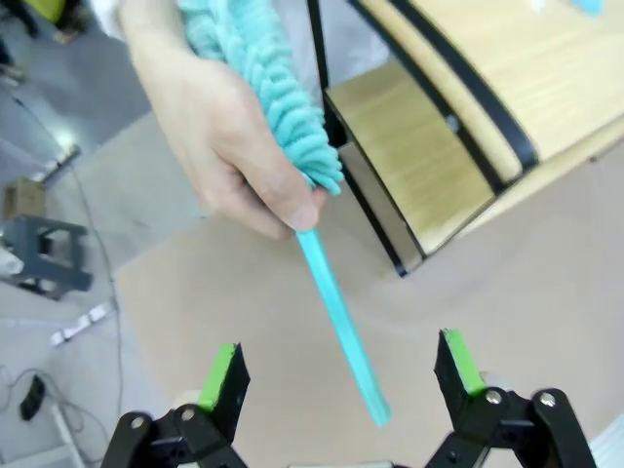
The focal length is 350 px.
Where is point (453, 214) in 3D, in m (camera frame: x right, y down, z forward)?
(0.128, -0.023, 0.312)

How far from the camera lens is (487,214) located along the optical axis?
1.023ft

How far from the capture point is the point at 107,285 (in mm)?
1478

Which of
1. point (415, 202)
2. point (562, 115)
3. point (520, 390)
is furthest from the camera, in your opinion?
point (520, 390)

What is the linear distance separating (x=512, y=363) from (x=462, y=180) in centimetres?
28.2

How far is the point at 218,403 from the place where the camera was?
4.26 inches

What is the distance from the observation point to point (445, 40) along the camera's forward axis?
141 millimetres

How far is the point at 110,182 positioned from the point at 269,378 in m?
1.62

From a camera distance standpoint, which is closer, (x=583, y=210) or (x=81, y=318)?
(x=583, y=210)

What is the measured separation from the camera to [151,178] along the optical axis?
1591mm

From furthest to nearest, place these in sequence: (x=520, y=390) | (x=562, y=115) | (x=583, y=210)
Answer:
(x=583, y=210), (x=520, y=390), (x=562, y=115)

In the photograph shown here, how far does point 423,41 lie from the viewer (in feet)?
0.47

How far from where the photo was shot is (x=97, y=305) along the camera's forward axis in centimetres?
145.3

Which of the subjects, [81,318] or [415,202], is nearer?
[415,202]

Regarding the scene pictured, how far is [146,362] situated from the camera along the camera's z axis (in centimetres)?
47.3

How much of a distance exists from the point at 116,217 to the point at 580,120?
5.980 ft

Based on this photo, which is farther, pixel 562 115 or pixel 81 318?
pixel 81 318

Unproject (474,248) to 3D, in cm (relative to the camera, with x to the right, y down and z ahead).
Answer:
(22.1, 1.1, 46.0)

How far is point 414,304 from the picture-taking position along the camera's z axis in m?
0.45

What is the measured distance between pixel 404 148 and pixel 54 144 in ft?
7.22

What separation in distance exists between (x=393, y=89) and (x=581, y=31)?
8.66 inches

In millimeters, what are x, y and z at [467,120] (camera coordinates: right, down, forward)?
(66, -52, 138)

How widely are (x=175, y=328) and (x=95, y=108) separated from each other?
5.974 feet
